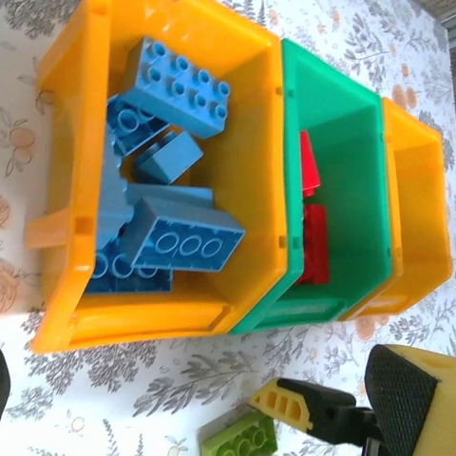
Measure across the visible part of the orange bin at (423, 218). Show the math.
Physical size: about 18.2 cm
Edges: (392, 315), (429, 127)
Apparent size = sqrt((429 - 392)^2 + (315 - 127)^2) = 192 px
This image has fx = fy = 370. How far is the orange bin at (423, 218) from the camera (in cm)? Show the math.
Distance = focal length * physical size / apparent size = 370 * 18.2 / 192 = 35.1 cm
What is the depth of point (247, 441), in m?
0.26
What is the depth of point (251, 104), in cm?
22.1
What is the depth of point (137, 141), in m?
0.22
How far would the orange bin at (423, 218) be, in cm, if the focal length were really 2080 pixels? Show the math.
Distance = focal length * physical size / apparent size = 2080 * 18.2 / 192 = 197.2 cm
